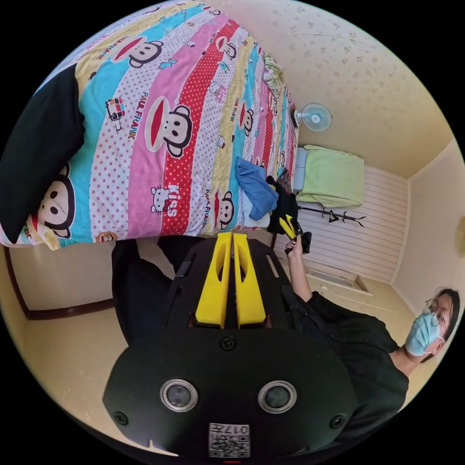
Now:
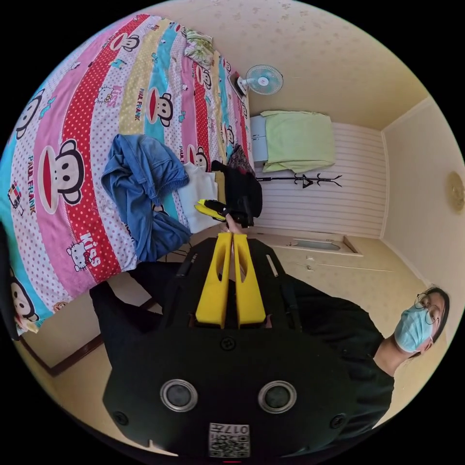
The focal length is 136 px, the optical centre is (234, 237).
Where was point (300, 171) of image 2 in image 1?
[329, 206]
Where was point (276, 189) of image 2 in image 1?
[304, 219]
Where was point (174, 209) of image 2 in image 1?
[237, 202]
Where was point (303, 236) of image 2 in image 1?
[319, 269]
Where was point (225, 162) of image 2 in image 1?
[275, 180]
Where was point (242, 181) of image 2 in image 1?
[287, 200]
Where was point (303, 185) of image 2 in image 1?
[329, 220]
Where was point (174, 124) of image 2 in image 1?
[251, 136]
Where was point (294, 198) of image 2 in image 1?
[318, 231]
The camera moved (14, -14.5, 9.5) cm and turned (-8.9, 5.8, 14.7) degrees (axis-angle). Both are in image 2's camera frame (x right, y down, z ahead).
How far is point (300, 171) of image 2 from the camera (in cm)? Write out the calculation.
In image 1: (329, 206)
Lens distortion: too large to triangulate
Estimated depth: about 183.5 cm
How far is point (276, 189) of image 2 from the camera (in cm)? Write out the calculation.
In image 1: (304, 219)
Lens distortion: too large to triangulate
Estimated depth: about 224.6 cm
